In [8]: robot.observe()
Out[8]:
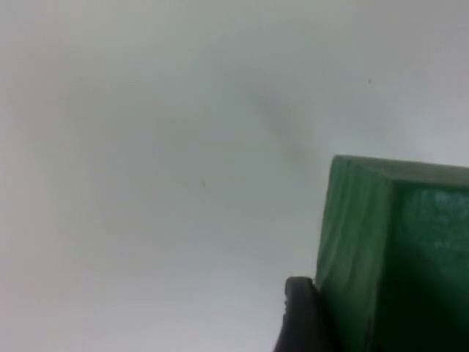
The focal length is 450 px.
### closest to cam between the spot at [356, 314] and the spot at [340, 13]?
The spot at [356, 314].

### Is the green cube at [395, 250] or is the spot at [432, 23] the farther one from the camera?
The spot at [432, 23].

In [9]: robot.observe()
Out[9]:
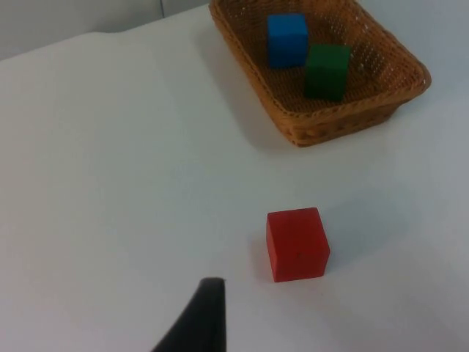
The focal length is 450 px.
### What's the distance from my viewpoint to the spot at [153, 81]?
63.7 centimeters.

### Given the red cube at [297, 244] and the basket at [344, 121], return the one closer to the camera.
The red cube.

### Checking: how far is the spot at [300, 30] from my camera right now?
59.7 centimeters.

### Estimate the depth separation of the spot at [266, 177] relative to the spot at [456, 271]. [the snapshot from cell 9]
8.1 centimeters.

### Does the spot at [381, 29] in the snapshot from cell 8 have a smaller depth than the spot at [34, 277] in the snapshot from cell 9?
Yes.

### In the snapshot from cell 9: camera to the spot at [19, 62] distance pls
67.1 centimeters.

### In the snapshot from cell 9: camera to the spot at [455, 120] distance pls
57.2 centimeters.

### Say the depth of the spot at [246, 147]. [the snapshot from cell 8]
19.8 centimeters.

